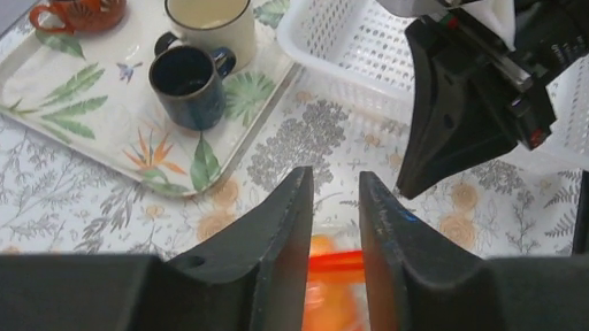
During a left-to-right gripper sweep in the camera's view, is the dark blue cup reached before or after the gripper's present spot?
before

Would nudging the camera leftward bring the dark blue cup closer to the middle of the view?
yes

